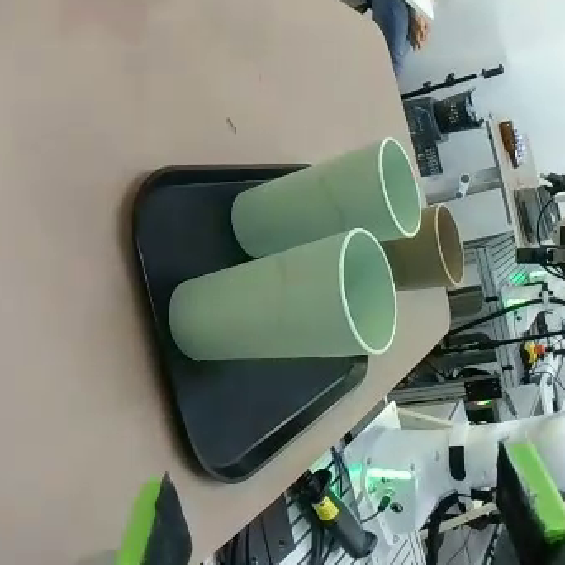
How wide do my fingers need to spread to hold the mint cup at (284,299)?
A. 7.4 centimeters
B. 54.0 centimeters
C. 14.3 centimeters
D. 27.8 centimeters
A
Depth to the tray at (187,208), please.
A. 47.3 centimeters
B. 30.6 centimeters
A
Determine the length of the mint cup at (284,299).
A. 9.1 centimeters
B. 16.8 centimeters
B
